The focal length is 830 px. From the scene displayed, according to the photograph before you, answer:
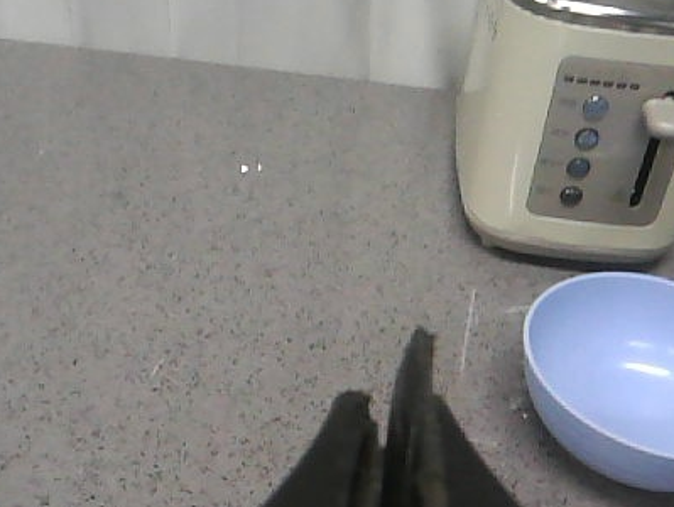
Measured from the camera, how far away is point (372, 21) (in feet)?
2.45

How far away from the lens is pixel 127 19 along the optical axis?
76.9 cm

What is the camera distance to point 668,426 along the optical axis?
43.1 cm

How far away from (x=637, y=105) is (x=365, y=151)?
25.0cm

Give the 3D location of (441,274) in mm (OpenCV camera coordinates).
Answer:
(69, 14, 540)

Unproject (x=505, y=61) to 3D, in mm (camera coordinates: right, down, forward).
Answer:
(99, -112, 482)

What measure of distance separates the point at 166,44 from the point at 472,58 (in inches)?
12.49

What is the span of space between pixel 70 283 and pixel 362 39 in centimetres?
37.0

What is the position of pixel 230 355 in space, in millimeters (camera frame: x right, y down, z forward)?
(-60, 58, 471)

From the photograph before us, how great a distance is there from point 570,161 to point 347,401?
0.41 meters

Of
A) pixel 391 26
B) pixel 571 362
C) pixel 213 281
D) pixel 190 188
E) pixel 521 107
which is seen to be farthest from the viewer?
pixel 391 26

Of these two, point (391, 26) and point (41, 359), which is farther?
point (391, 26)

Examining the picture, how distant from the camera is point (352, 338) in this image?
487 millimetres

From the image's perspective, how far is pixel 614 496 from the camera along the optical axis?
1.321 feet

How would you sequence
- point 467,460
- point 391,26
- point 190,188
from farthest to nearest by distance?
point 391,26 → point 190,188 → point 467,460

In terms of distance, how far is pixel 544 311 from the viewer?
0.44 m

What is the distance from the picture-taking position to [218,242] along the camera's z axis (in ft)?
1.83

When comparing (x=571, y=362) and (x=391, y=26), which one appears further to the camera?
(x=391, y=26)

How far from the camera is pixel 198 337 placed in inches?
19.00

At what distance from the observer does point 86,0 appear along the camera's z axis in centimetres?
76.4

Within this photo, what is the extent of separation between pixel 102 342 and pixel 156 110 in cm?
28.3

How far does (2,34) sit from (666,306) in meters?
0.64

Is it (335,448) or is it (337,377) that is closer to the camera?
(335,448)
